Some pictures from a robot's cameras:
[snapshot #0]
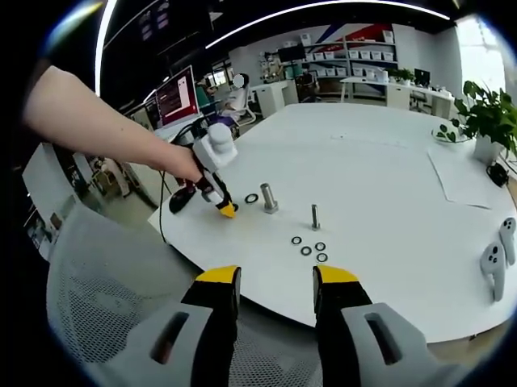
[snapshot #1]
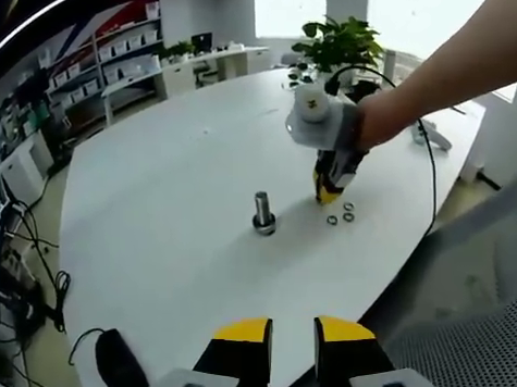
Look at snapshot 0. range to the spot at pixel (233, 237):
34.6 cm
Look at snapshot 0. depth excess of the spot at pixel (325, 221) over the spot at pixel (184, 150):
4.6 cm
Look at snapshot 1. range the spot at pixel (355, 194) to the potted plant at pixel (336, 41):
80.1 cm
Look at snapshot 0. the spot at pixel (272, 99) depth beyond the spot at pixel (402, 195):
304.2 cm
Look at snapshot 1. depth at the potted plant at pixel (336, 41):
80.5 cm
